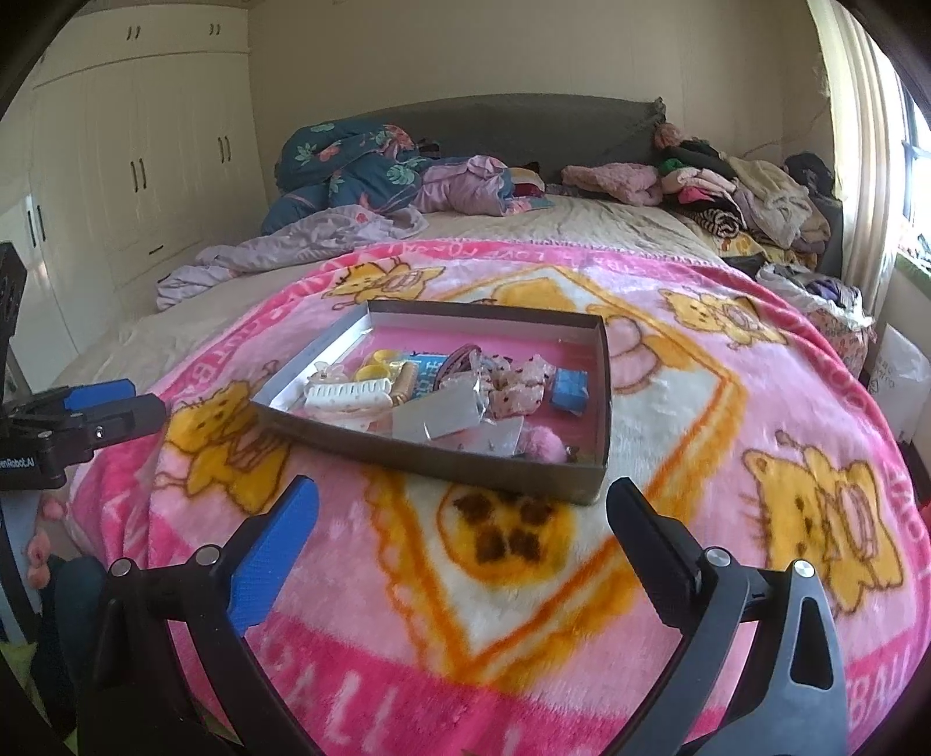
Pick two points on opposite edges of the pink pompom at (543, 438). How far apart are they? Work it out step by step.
True size ≈ 2.5 cm
Edge pixels: (543, 425), (543, 462)
Size in pixels = 462 - 425 = 37 px
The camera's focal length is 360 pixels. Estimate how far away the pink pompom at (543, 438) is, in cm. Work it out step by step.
Depth = focal length · true size / size in pixels = 360 · 2.5 / 37 = 24.3 cm
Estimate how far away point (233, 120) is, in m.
1.73
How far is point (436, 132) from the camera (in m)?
1.74
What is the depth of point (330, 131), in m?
1.18
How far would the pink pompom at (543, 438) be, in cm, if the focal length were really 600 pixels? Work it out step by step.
Depth = focal length · true size / size in pixels = 600 · 2.5 / 37 = 40.5 cm
